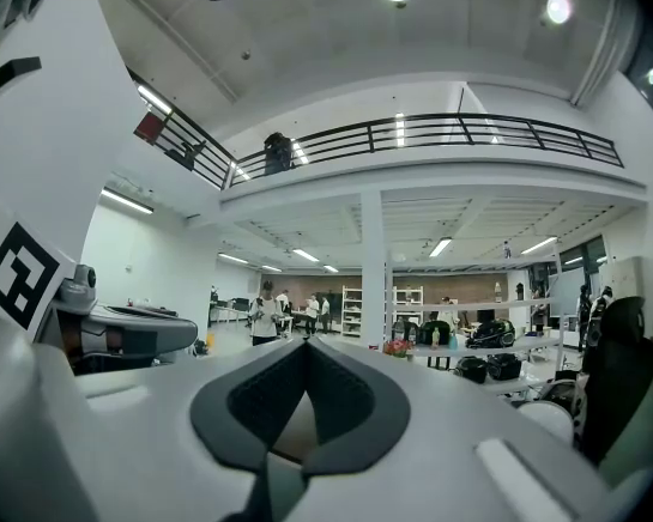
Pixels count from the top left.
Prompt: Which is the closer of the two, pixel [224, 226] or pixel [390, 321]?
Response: Pixel [390, 321]

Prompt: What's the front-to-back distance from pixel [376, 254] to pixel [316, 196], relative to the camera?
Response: 0.30 meters

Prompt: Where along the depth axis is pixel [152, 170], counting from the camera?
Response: 1.51 meters

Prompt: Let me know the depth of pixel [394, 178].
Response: 1.71 meters

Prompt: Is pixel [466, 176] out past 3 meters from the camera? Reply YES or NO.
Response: NO

